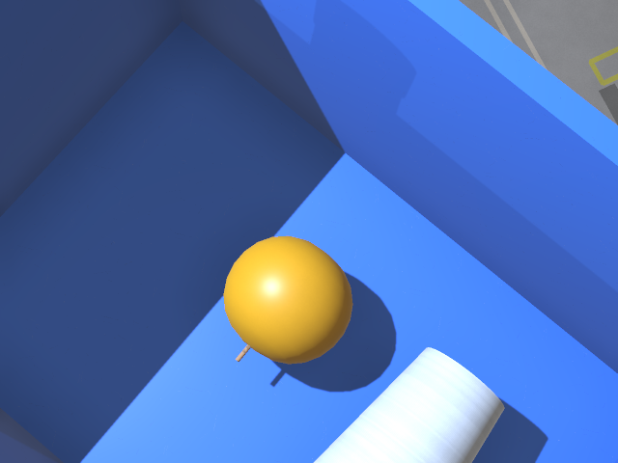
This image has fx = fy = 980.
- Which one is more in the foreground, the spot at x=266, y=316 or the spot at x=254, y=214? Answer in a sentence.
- Between the spot at x=254, y=214 and the spot at x=266, y=316, the nearer to the camera turns out to be the spot at x=266, y=316.
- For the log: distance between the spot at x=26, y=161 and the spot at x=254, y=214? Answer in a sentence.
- Going straight from the spot at x=26, y=161 to the spot at x=254, y=214 covers 0.129 metres.
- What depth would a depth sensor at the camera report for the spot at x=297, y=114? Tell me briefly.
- The depth of the spot at x=297, y=114 is 0.580 metres.
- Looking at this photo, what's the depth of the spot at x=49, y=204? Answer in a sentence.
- The range from the camera to the spot at x=49, y=204 is 0.561 metres.
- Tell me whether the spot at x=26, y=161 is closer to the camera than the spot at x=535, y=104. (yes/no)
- no
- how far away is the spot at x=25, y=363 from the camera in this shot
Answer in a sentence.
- In camera coordinates, the spot at x=25, y=363 has a depth of 0.543 metres.
